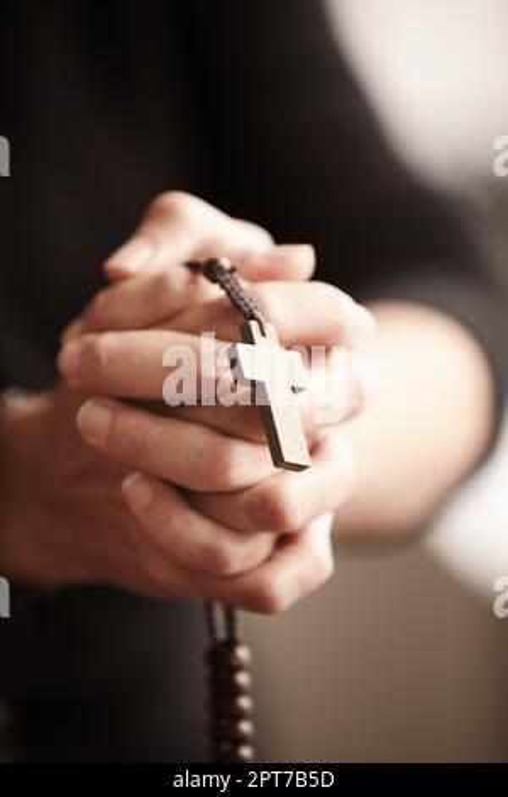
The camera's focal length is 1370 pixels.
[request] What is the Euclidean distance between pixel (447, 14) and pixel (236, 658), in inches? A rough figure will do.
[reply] 9 inches
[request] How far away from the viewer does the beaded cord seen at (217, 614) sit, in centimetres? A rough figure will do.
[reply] 42 centimetres
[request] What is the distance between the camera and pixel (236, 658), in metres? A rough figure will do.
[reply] 0.41 metres
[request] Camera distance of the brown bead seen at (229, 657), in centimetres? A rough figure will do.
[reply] 41 centimetres
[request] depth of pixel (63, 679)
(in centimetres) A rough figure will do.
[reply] 54 centimetres
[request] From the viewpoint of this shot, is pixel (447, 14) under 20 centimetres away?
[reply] no
